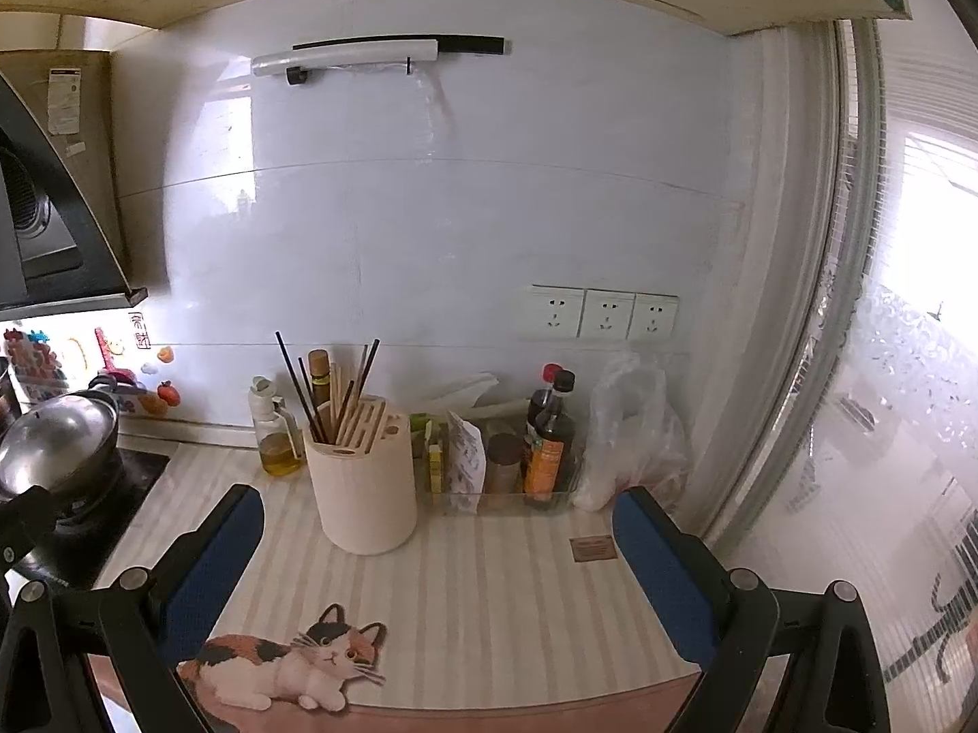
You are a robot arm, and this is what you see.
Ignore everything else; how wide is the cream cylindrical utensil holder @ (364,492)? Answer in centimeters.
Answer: Around 14.1 centimeters.
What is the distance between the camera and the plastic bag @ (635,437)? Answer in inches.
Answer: Around 23.2 inches.
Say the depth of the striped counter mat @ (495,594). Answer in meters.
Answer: Around 0.532 meters.
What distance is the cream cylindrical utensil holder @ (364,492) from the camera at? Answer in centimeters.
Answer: Around 52.6 centimeters.
